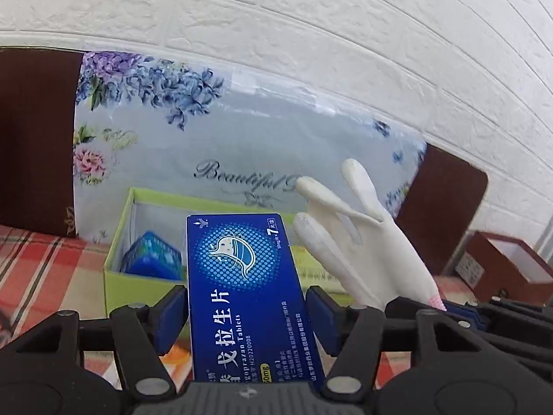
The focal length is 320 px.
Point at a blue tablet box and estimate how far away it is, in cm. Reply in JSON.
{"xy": [248, 289], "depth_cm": 14.6}
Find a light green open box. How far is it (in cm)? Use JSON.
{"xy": [117, 245], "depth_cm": 30.3}
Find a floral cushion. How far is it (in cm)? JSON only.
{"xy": [252, 144], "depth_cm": 39.1}
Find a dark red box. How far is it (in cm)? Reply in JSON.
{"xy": [509, 267], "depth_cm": 47.4}
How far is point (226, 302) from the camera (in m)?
0.141
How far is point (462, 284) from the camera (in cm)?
57.2
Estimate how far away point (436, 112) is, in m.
0.431
